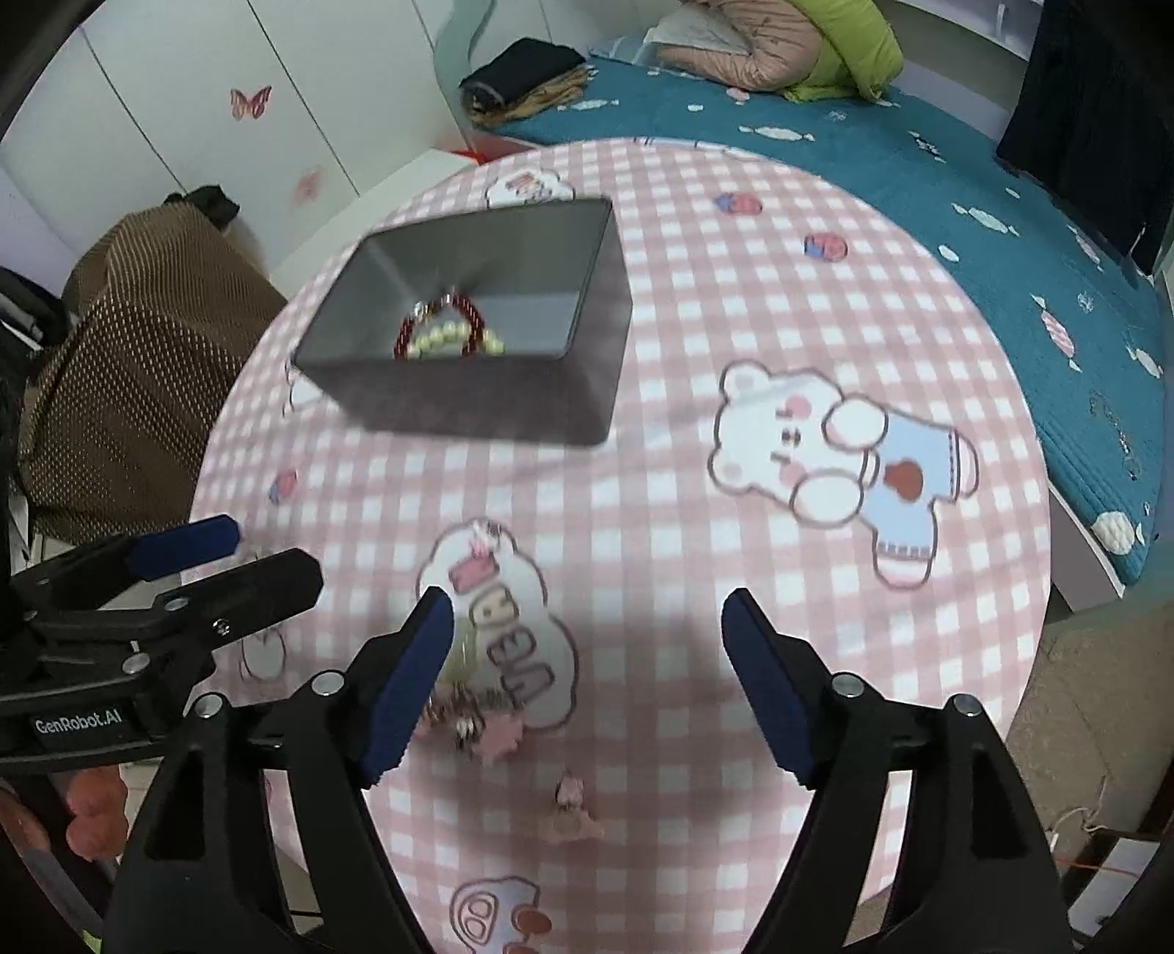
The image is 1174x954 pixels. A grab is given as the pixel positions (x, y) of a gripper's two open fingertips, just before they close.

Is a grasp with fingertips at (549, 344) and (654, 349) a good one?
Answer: Yes

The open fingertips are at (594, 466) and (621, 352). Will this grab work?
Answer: No

